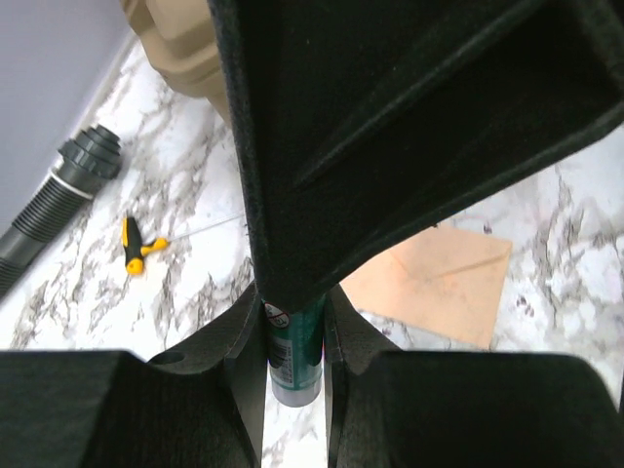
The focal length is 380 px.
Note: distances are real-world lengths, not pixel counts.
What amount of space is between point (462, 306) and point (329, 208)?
343mm

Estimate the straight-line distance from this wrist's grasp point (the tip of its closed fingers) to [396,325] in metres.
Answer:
0.266

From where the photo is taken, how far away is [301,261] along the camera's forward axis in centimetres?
8.7

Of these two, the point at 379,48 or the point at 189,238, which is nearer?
the point at 379,48

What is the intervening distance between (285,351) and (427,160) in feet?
0.253

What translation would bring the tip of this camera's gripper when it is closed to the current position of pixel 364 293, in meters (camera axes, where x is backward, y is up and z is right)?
(-0.255, -0.039, 0.058)

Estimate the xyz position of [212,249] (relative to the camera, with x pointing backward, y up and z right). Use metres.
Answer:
(-0.456, -0.012, -0.123)

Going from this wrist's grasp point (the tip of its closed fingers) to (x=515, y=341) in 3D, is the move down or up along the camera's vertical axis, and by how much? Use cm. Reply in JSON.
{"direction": "down", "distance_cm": 8.0}

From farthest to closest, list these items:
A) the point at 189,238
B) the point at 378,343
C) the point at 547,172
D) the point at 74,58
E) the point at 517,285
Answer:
the point at 74,58 > the point at 189,238 > the point at 547,172 > the point at 517,285 > the point at 378,343

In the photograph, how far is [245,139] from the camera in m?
0.067

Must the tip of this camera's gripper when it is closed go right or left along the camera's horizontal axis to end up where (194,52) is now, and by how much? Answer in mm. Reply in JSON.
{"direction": "left", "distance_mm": 88}

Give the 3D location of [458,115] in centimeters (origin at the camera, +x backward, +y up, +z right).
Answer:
(-6.7, 2.2, 2.5)

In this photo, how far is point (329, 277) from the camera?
0.090 metres

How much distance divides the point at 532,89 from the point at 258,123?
1.80 inches

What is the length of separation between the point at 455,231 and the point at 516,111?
36.2 centimetres

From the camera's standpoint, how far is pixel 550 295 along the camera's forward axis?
0.371 meters

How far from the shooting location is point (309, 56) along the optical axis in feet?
0.200

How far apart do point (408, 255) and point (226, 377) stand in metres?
0.354

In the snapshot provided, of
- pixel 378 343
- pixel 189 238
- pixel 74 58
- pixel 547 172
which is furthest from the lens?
pixel 74 58

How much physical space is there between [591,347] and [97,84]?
719 millimetres

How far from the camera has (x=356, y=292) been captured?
407 mm

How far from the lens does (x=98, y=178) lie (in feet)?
1.611

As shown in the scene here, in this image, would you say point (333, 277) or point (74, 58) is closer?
point (333, 277)

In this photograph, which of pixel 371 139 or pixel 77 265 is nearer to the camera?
pixel 371 139

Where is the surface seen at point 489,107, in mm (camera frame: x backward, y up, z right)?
(-66, 23, 30)

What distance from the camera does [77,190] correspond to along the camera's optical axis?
47.7cm

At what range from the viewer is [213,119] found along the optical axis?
51.9 centimetres
